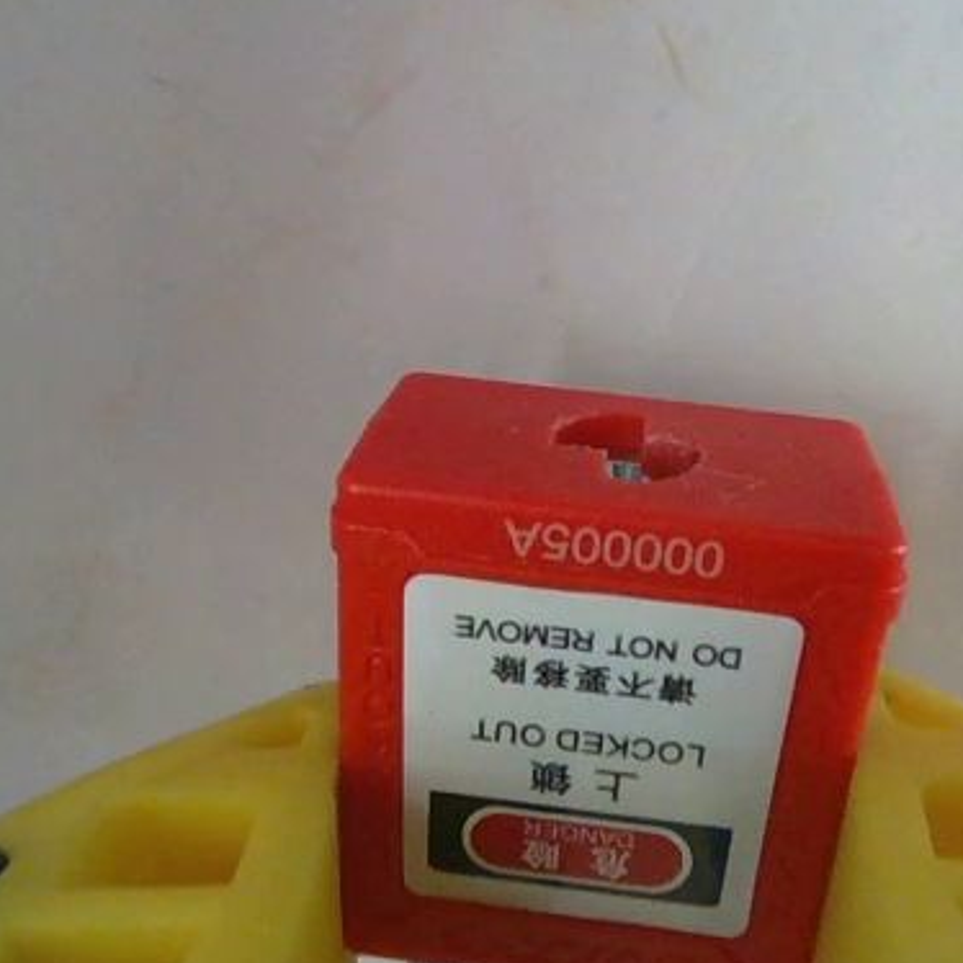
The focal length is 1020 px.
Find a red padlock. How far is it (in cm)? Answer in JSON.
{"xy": [616, 603], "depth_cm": 6.7}
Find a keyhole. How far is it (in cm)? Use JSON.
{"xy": [634, 451], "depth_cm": 7.8}
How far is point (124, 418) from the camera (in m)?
0.107
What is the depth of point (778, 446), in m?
0.076
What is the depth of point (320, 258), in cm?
9.9
